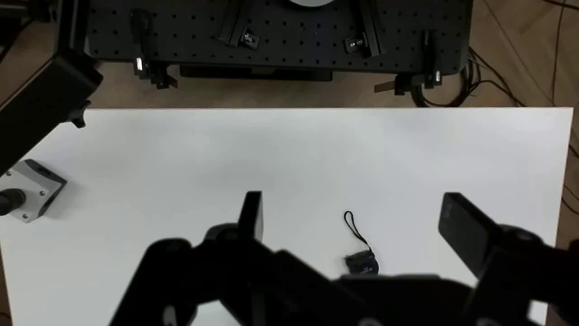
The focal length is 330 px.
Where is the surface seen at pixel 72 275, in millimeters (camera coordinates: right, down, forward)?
(-419, 214, 638)

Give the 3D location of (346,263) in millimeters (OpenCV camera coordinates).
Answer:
(120, 214, 716)

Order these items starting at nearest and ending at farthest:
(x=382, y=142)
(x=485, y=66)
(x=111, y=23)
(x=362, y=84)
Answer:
(x=111, y=23) → (x=382, y=142) → (x=362, y=84) → (x=485, y=66)

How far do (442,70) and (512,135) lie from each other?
265mm

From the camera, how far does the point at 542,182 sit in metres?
0.783

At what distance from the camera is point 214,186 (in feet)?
2.143

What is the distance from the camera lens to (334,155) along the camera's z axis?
0.684 metres

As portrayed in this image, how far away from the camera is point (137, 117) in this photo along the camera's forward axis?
60.9 cm

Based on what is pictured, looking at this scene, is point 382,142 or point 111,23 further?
point 382,142

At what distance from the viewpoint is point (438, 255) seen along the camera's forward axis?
766 millimetres

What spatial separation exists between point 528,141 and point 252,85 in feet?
3.156

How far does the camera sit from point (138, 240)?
2.121ft

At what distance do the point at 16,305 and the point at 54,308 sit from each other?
67 mm

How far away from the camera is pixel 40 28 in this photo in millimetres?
1230

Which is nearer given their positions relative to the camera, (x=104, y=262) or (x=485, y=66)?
(x=104, y=262)

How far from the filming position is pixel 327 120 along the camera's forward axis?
668 mm

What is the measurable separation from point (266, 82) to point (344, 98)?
34.2 centimetres

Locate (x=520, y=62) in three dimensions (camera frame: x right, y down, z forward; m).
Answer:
(1.078, -0.481, 1.559)

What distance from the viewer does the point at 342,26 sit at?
0.588 metres

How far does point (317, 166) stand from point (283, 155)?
76 millimetres

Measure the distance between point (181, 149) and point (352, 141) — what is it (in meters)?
0.340

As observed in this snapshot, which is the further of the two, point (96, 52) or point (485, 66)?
point (485, 66)

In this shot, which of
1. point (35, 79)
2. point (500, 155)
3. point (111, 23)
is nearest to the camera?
point (35, 79)
